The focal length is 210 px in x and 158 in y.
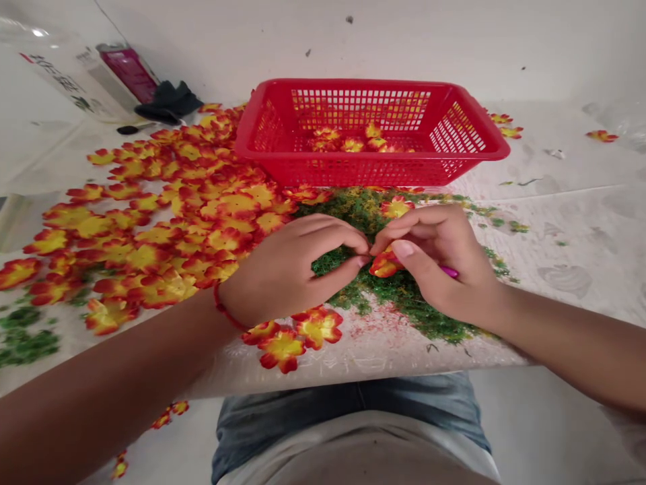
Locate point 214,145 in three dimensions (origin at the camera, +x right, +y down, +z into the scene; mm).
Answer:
(-194, -235, 399)

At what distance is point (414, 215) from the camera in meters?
0.156

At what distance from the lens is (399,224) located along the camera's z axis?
0.538ft

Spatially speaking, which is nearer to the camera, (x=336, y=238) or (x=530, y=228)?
(x=336, y=238)

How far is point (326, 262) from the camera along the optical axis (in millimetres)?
195

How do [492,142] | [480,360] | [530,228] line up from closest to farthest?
[480,360], [492,142], [530,228]

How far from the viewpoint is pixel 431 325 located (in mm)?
229

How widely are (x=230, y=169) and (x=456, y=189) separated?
1.190 ft

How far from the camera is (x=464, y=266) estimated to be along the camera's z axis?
0.146 m

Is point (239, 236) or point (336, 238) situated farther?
point (239, 236)

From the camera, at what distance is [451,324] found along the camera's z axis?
22.7cm

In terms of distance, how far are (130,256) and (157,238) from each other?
0.133ft

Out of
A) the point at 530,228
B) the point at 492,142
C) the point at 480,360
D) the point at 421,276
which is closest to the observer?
the point at 421,276

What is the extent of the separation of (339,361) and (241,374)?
0.099 m

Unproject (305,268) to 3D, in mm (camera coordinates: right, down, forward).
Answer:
(-13, 27, 169)

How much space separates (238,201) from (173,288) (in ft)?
0.518

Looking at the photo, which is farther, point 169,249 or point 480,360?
point 169,249

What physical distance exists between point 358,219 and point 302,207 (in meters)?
0.084

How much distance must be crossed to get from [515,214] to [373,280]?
27.7 cm

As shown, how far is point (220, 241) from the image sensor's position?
269 mm

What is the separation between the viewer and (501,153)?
0.242 metres

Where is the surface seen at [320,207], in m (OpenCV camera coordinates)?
(-0.003, -0.068, 0.305)

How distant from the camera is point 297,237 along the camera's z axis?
16.8cm
